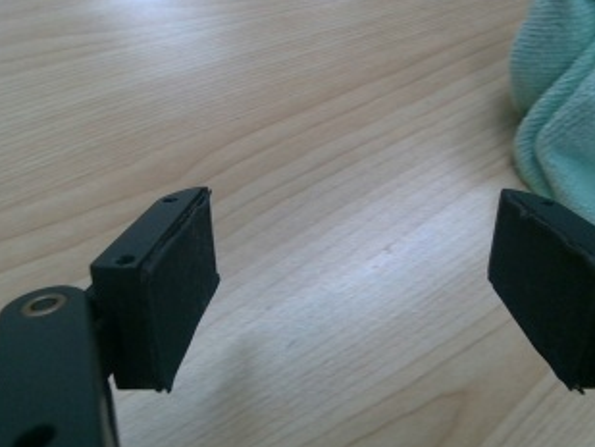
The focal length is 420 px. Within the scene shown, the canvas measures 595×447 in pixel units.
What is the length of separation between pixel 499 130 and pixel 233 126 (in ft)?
0.40

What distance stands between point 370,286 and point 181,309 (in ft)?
0.25

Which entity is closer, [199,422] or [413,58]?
[199,422]

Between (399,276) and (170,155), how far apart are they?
0.10m

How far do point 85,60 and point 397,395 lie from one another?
0.20 metres

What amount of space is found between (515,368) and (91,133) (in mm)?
188

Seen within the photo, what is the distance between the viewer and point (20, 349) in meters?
0.06

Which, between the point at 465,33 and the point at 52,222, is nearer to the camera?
the point at 52,222

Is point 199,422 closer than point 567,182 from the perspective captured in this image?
Yes

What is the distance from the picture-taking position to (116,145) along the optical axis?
17.9 cm

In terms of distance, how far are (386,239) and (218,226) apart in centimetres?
6.4

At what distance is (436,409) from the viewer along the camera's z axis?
0.13 m

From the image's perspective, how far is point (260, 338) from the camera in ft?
0.46

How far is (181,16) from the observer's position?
0.743ft

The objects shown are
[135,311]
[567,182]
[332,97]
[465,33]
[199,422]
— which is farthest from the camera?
[465,33]

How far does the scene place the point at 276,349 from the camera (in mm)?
137

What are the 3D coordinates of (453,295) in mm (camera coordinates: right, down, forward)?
(56, 26, 147)

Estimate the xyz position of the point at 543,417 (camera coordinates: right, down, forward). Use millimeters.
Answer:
(78, 62, 127)

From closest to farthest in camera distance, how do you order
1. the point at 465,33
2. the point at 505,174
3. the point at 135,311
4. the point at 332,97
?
1. the point at 135,311
2. the point at 505,174
3. the point at 332,97
4. the point at 465,33

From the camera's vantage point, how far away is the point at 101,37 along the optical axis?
21.5cm

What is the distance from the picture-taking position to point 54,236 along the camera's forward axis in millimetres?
157

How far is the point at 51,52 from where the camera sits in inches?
8.19

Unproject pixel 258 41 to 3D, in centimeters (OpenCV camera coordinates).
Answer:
(-2.0, -9.4, 21.7)
